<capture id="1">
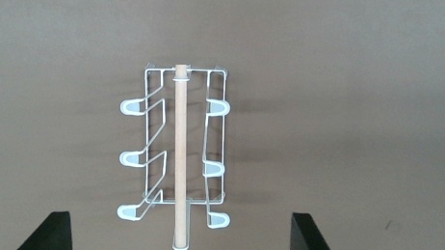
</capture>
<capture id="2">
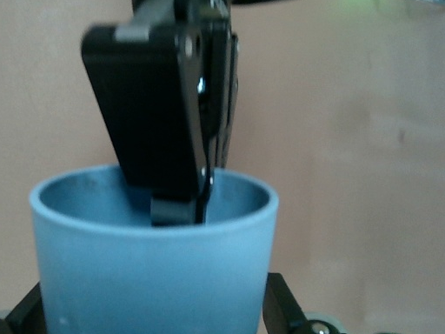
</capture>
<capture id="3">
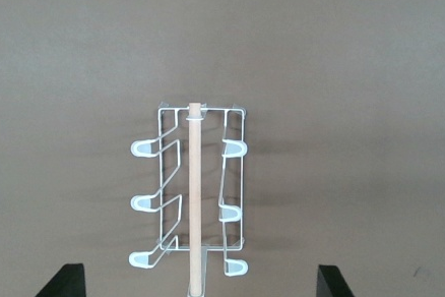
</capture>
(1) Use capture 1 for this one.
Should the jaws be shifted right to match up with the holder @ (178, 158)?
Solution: No.
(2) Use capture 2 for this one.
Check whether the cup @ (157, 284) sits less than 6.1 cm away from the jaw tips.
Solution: No.
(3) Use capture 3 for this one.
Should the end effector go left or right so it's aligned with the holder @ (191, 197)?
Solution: Left.
